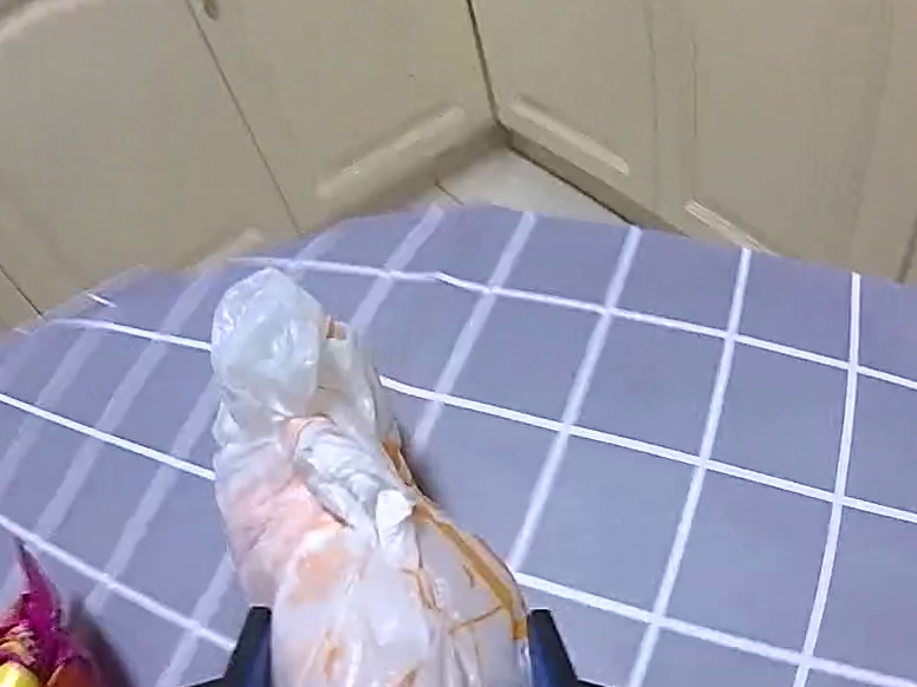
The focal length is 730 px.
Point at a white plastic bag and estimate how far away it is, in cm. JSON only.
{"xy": [400, 625], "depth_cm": 9.8}
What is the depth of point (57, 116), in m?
0.848
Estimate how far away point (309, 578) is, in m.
0.107
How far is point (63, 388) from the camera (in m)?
0.229
